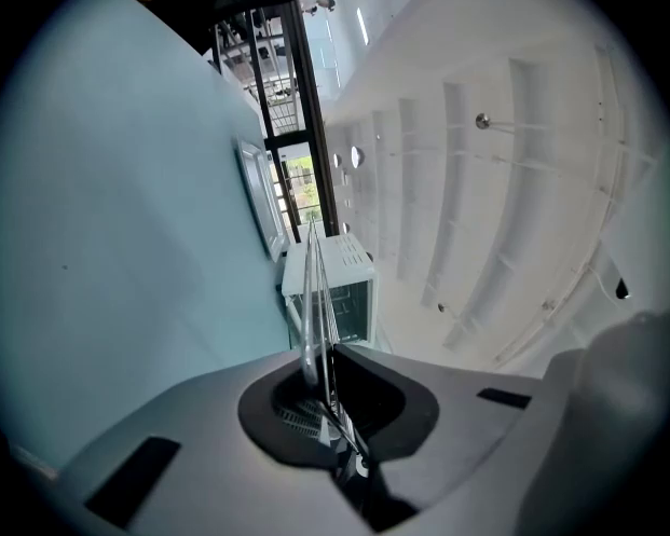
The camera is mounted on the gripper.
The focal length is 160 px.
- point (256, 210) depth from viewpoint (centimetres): 33.9
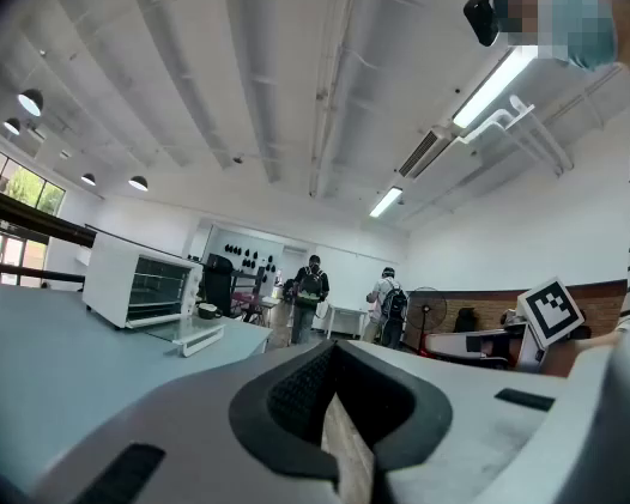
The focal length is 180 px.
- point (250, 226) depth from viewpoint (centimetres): 473.6
